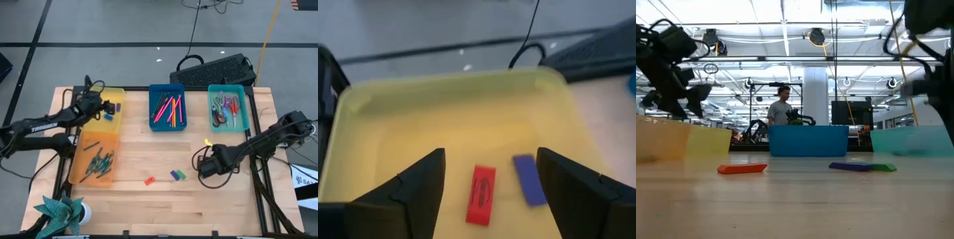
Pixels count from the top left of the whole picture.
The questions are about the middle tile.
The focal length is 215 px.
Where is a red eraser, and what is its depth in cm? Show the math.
Pixel: (482, 194)
Edges: (477, 224), (486, 166)
Span in pixels = √((486 - 477)² + (224 - 166)²) = 59 px
Physical span ≈ 5.0 cm
Depth = focal length · physical span / span in pixels = 215 · 5.0 / 59 = 18.2 cm
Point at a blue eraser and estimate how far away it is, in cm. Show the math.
Pixel: (527, 179)
Edges: (522, 155), (536, 206)
Span in pixels = √((536 - 522)² + (206 - 155)²) = 53 px
Physical span ≈ 4.9 cm
Depth = focal length · physical span / span in pixels = 215 · 4.9 / 53 = 19.9 cm
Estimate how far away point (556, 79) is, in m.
0.262
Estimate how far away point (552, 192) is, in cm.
9.0
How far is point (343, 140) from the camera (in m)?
0.202
